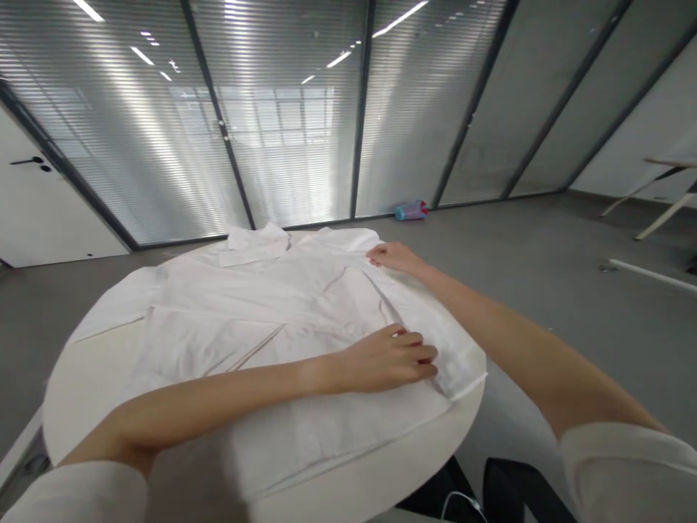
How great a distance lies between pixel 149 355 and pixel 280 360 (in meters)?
0.23

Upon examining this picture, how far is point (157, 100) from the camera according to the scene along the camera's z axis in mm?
2580

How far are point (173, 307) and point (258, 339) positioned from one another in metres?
0.23

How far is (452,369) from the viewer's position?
385mm

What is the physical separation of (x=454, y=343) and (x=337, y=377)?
0.26 meters

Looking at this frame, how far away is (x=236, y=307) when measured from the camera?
449 mm

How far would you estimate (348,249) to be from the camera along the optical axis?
664mm

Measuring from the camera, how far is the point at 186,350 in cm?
35.6

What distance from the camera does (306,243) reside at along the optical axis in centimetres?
67.8

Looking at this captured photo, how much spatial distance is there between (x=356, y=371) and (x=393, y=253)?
10.60 inches

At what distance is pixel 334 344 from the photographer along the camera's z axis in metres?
0.39

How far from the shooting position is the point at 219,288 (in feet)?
1.63

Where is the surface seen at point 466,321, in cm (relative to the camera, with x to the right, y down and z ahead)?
(15.9, 10.8, 34.3)

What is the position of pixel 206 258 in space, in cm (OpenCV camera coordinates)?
(-40.7, -1.4, 60.7)

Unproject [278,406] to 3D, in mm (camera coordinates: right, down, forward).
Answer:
(-88, 241, 279)

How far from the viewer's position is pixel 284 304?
18.31 inches
